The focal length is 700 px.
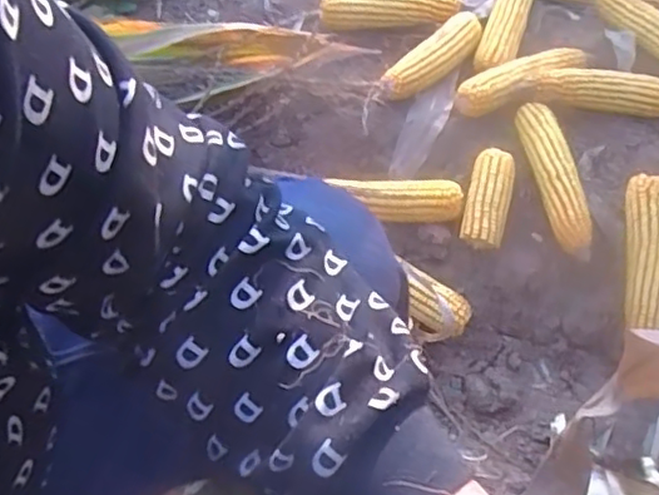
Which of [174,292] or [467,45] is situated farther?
[467,45]

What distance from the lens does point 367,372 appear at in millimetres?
300

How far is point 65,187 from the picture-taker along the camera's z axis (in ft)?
0.829

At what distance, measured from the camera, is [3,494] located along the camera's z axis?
1.044 feet

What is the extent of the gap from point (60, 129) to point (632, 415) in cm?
79.2

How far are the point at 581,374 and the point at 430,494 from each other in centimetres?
66.2

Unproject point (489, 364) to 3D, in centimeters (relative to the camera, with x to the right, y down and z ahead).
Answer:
(20.3, 14.8, 88.7)

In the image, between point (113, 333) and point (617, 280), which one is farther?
point (617, 280)

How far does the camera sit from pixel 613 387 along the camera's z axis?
0.586 metres

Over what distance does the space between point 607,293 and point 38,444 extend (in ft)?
2.323

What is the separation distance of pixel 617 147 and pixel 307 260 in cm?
73.6

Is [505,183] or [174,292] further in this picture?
[505,183]

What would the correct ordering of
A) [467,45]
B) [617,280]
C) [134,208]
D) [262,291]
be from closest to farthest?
[134,208]
[262,291]
[617,280]
[467,45]

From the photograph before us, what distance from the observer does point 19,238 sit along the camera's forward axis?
0.253 meters

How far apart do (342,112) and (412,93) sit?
101mm

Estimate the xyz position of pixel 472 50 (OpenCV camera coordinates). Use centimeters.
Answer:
(20.9, -28.6, 100.3)

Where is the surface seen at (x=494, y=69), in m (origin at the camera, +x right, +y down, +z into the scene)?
(0.227, -0.246, 0.953)

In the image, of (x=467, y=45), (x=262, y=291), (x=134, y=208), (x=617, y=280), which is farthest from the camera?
(x=467, y=45)

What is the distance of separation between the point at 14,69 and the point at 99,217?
6.6cm

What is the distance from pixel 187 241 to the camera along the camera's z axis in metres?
0.306

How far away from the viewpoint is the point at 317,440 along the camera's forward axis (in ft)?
0.899

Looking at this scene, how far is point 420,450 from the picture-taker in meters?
0.282

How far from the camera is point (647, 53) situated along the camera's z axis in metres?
1.011
